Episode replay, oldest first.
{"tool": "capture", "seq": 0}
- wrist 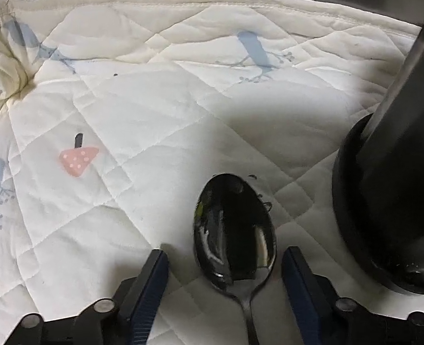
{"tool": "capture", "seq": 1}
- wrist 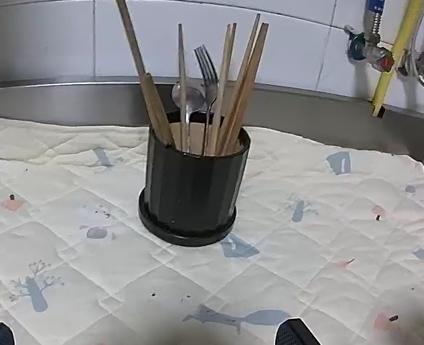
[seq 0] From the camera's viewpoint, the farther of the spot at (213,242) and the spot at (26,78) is the spot at (26,78).
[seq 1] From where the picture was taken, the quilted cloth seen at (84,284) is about 12 inches away.
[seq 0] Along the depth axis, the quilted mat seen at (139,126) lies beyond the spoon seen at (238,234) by 2 inches.
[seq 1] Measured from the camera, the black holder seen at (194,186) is 13 inches away.
